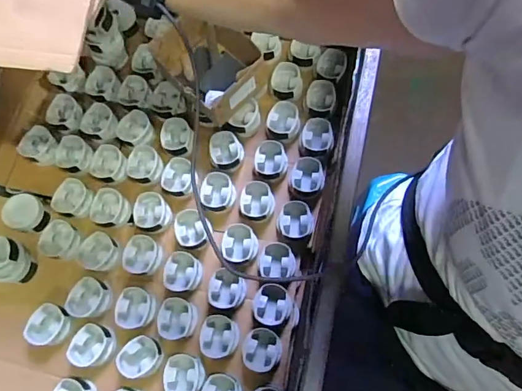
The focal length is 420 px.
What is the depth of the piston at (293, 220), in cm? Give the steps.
Opposite edges: (295, 200), (295, 239)
Real size ≈ 8.2 cm
Size in the image = 239 - 200 = 39 px
Depth = focal length * real size / size in the image = 420 * 8.2 / 39 = 88.3 cm
